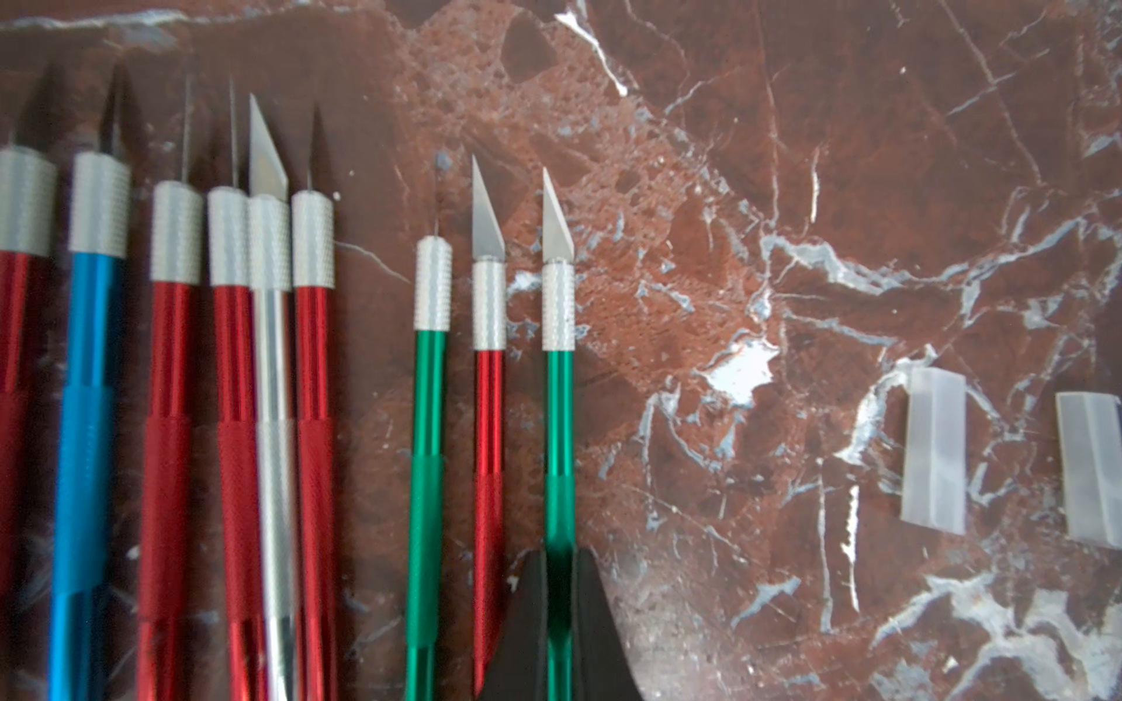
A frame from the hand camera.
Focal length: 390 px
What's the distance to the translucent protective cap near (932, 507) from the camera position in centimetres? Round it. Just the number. 11
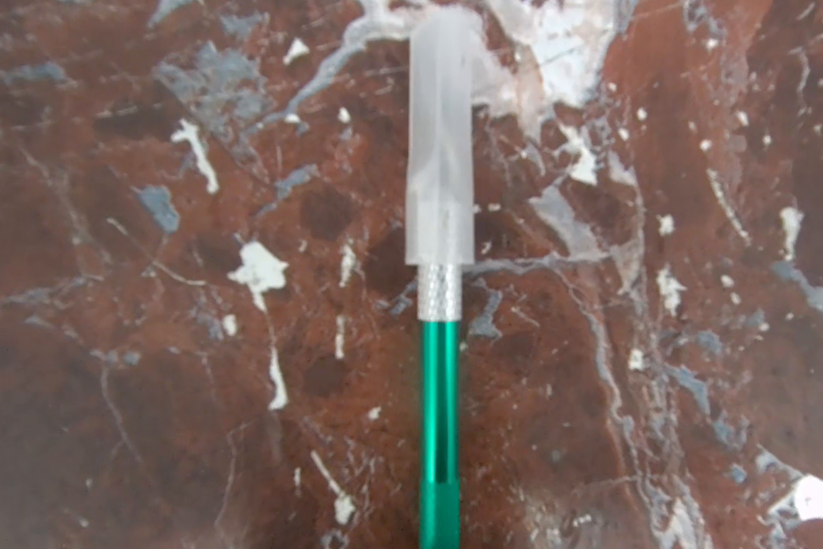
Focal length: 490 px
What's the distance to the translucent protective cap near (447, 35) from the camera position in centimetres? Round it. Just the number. 9
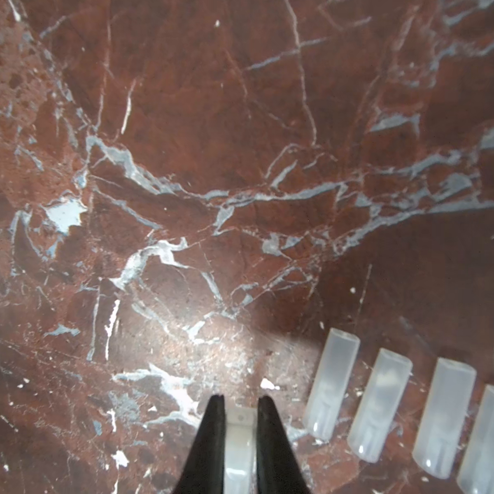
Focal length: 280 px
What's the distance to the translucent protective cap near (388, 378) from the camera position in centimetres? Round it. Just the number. 11
